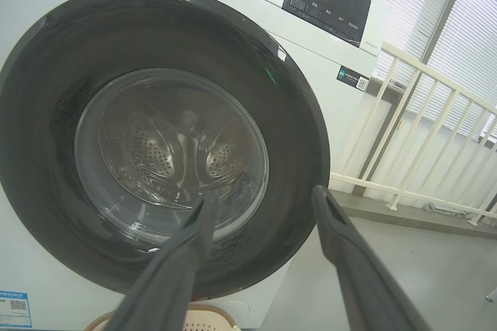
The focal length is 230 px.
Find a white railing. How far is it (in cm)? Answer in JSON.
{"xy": [477, 185], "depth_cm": 213.2}
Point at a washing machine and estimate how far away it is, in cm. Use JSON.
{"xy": [159, 94], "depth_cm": 36.7}
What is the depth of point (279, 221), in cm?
42.9
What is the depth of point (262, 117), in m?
0.37
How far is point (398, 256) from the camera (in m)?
1.36
